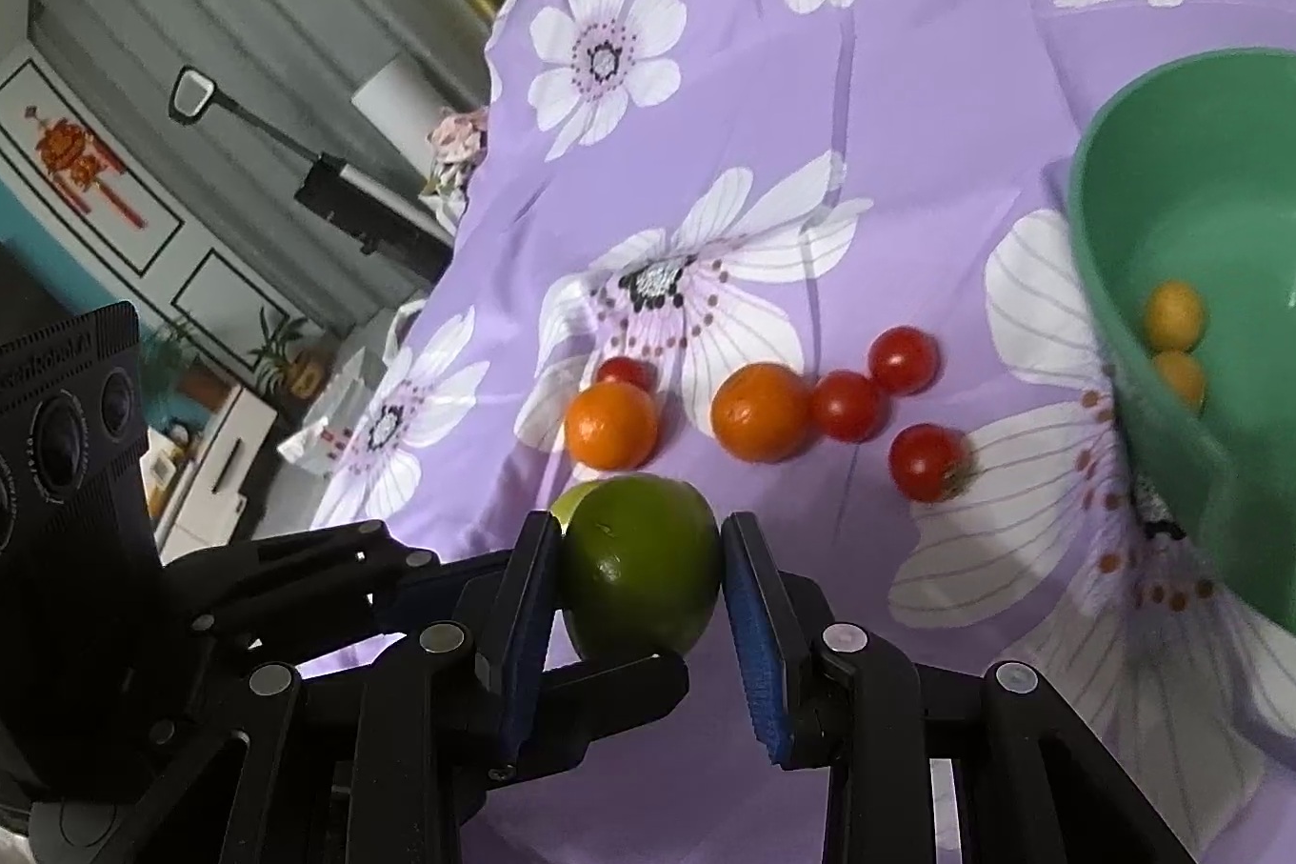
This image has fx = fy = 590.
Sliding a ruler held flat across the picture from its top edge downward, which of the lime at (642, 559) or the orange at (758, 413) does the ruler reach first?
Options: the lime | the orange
the orange

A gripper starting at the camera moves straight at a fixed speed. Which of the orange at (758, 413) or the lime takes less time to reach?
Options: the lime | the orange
the lime

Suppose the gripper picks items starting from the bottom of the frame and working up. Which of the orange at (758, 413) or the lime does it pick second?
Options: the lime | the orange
the orange

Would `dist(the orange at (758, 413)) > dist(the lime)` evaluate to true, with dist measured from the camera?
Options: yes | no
yes

